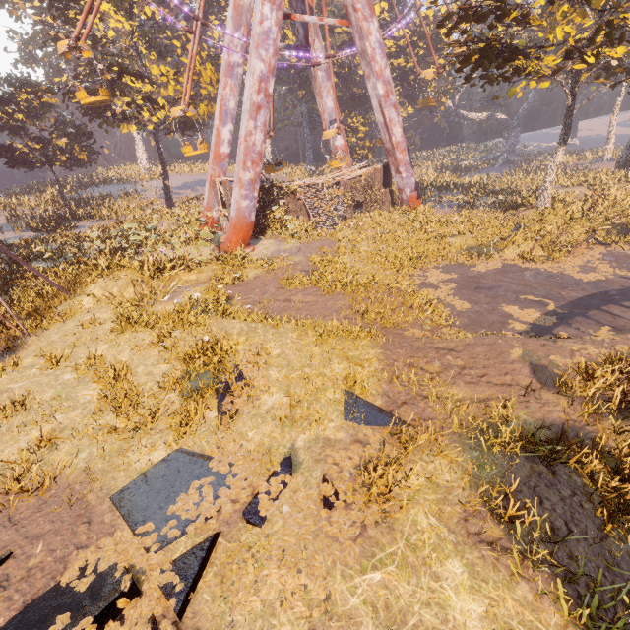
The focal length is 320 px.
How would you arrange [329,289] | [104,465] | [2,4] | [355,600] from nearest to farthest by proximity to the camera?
[355,600], [104,465], [329,289], [2,4]

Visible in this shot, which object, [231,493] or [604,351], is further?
[604,351]

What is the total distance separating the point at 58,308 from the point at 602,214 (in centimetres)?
2789

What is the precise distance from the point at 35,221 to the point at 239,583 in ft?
131

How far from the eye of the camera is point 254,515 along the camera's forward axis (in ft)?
16.2

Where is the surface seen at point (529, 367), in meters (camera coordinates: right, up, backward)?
(5.20, -1.28, -7.64)

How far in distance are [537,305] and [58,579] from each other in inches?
565

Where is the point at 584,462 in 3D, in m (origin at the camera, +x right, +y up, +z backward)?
(4.42, -2.42, -5.18)

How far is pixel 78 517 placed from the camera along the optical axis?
5.38 m

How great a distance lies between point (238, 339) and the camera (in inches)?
371

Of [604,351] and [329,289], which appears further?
[329,289]

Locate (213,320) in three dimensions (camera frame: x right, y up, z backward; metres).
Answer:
(-3.37, -0.18, -10.41)

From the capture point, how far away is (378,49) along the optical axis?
20156 millimetres

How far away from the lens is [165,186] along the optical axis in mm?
31391

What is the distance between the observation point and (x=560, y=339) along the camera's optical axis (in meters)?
9.02

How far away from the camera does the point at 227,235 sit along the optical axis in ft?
64.9

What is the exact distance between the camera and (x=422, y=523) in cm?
467

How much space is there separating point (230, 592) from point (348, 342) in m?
5.79

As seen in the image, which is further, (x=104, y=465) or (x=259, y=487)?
(x=104, y=465)

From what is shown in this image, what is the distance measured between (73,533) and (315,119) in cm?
7740

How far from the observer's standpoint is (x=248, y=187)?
61.4 ft

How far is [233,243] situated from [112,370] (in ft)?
40.2

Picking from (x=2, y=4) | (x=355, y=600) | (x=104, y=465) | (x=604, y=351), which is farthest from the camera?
(x=2, y=4)
